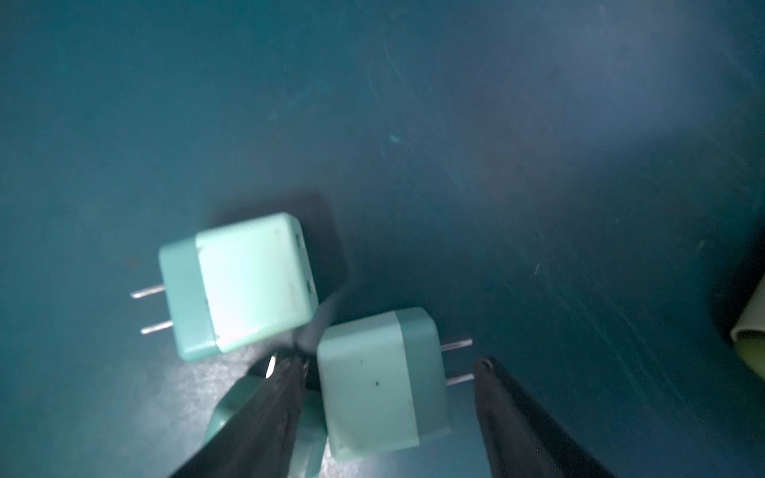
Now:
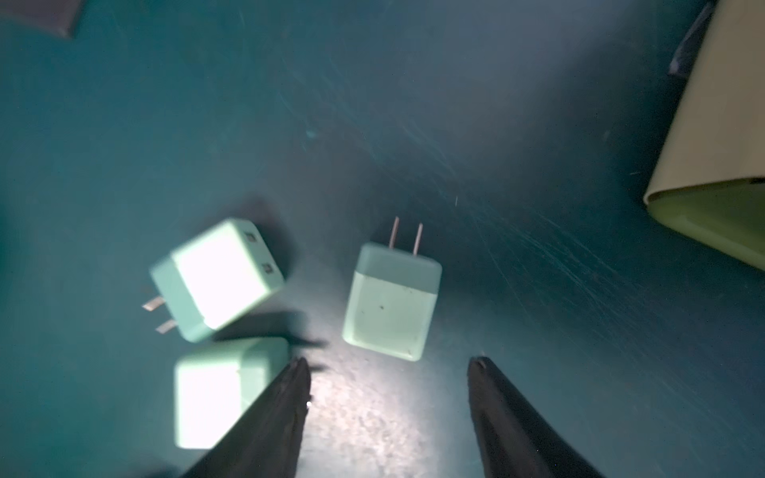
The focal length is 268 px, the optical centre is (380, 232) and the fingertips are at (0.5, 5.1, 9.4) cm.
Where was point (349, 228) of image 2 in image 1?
[409, 260]
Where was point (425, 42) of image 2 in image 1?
[541, 85]
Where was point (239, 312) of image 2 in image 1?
[254, 335]
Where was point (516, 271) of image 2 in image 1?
[581, 368]
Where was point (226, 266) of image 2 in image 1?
[261, 271]
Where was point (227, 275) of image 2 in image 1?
[262, 286]
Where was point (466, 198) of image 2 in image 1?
[548, 268]
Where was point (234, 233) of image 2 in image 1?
[286, 233]
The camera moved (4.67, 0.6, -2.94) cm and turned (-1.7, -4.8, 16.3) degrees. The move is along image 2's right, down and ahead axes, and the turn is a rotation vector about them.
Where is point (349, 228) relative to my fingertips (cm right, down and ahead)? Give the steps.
Match in image 1: (409, 260)
Lens distortion: small
Corrected for the turn = (409, 260) rotated by (1.7, 4.8, -16.3) degrees = (437, 240)
Disparity in x = 437 − 349 = 88 px
Pixels from centre = 437 − 380 = 57 px
Depth = (focal length × move right − pixels from centre × move ahead) / disparity = (268 × 4.67 − 57 × (-2.94)) / 88 = (1251.56 − (-167.58)) / 88 = 1419.14 / 88 = 16.1 cm
Right of the camera = (x − centre x) × depth / focal length = (349 − 380) × 16.1 / 268 = -1.9 cm
Down from the camera = (y − centre y) × depth / focal length = (228 − 232) × 16.1 / 268 = -0.2 cm
Offset = (right, down, depth) − fingertips = (-1.9, -0.2, 16.1) − (0.5, 5.1, 9.4) = (-2.4, -5.3, 6.7) cm
Between the fingers? no
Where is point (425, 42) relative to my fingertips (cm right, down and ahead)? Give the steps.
Match in image 1: (541, 85)
Lens distortion: small
Corrected for the turn = (541, 85) rotated by (1.7, 4.8, -16.3) degrees = (523, 21)
Disparity in x = 523 − 425 = 98 px
Pixels from centre = 523 − 380 = 143 px
Depth = (focal length × move right − pixels from centre × move ahead) / disparity = (268 × 4.67 − 143 × (-2.94)) / 98 = (1251.56 − (-420.42)) / 98 = 1671.98 / 98 = 17.1 cm
Right of the camera ≈ 2.8 cm
Down from the camera ≈ -11.3 cm
Offset = (right, down, depth) − fingertips = (2.8, -11.3, 17.1) − (0.5, 5.1, 9.4) = (2.3, -16.4, 7.7) cm
Between the fingers? no
